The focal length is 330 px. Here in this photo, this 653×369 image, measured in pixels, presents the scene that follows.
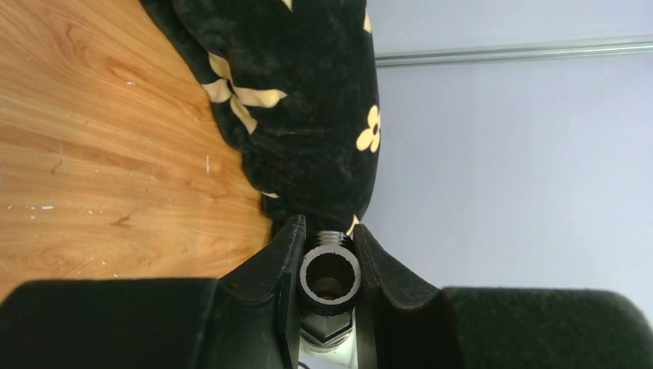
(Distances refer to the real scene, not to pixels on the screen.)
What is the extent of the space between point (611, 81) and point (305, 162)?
775 millimetres

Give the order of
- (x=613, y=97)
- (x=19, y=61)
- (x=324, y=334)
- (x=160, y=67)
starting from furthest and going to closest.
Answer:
(x=613, y=97) → (x=160, y=67) → (x=19, y=61) → (x=324, y=334)

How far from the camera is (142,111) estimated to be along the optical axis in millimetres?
370

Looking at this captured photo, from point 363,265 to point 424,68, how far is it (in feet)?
2.949

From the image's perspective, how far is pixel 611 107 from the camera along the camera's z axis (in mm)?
766

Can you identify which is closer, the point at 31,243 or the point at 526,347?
the point at 526,347

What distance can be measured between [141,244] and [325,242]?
33.1 cm

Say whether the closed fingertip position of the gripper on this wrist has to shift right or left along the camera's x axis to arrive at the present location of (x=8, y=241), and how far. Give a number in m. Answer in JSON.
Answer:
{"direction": "left", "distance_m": 0.251}

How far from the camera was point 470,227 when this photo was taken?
0.799m

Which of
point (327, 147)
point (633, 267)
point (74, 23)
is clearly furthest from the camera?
point (633, 267)

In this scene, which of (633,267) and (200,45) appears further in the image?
(633,267)

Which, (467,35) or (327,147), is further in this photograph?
(467,35)

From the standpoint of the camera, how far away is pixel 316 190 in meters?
0.583

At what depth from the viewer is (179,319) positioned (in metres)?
0.034

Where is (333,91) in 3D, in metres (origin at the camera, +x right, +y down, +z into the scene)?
(0.001, -0.134, 0.465)

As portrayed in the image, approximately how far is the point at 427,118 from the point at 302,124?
0.494 metres

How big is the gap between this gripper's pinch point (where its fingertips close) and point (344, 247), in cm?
2.1

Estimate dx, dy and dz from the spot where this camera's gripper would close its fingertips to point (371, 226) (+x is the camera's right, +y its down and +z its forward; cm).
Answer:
(10.2, 8.1, 70.8)

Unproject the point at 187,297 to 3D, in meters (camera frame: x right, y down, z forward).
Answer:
(-0.015, 0.012, 0.035)

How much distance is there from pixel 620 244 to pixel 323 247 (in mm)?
875

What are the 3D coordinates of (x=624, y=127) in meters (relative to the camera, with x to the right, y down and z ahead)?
(0.670, -0.139, 0.754)

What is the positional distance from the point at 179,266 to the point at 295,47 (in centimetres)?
31.8

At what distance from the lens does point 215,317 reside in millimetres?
41

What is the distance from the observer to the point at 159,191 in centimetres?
39.8

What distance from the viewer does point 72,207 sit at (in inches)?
11.82

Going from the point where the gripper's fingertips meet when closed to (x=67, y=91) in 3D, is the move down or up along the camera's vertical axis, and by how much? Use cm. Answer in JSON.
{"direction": "up", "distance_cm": 10.5}

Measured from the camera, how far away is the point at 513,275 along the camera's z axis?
0.759 m
